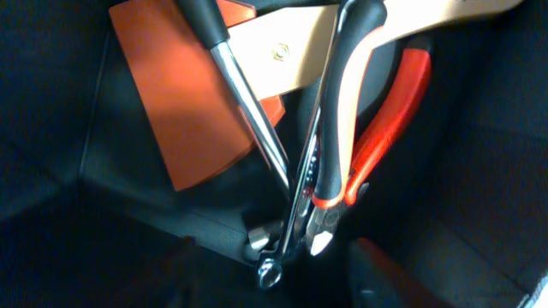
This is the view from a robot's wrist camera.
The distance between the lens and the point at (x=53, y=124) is 135 mm.
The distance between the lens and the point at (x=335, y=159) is 106 mm.
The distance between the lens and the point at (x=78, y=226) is 149 mm.
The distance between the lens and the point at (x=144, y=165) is 156 mm.
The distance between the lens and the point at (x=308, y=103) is 136 mm.
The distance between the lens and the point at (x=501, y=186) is 92 mm.
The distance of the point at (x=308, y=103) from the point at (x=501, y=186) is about 82 mm.
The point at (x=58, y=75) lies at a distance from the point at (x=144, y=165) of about 58 mm.
